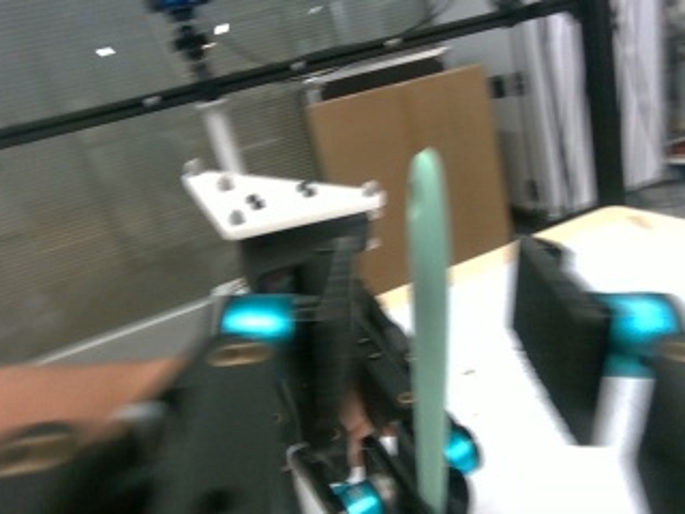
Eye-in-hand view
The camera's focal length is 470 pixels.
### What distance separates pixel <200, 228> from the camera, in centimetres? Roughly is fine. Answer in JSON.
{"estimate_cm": 239}

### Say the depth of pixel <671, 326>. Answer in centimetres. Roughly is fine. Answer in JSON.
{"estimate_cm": 7}

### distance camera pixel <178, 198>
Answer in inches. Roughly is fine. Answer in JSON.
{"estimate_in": 91}

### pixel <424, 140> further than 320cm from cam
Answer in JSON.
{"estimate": false}

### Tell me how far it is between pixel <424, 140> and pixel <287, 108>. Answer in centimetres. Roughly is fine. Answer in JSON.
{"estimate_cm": 62}

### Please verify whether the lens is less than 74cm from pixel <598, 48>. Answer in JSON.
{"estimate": false}

